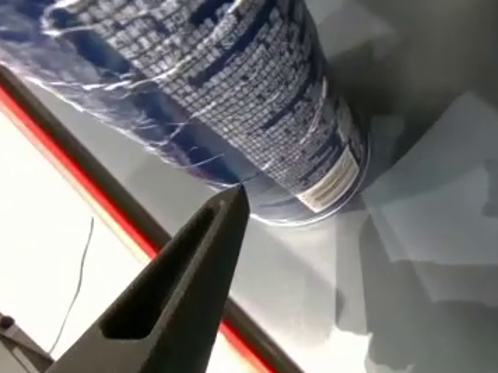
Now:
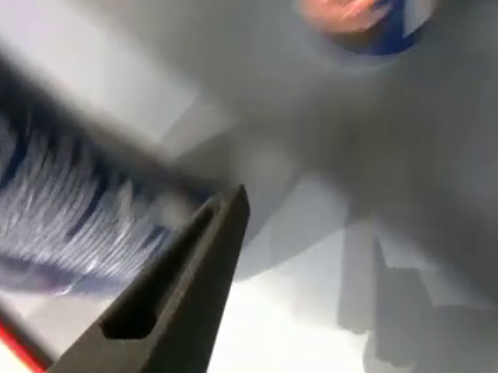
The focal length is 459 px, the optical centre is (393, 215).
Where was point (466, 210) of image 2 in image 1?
out of view
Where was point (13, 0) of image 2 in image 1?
out of view
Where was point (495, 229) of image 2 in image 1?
out of view
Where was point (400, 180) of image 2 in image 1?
out of view
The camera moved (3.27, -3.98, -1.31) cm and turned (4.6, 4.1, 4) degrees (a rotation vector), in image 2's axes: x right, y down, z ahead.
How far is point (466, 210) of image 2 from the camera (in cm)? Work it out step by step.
Same point in image 1: out of view, so can't triangulate
Estimated depth ≈ 24.3 cm
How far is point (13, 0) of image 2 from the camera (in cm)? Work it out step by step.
Same point in image 1: out of view, so can't triangulate
Estimated depth ≈ 28.4 cm
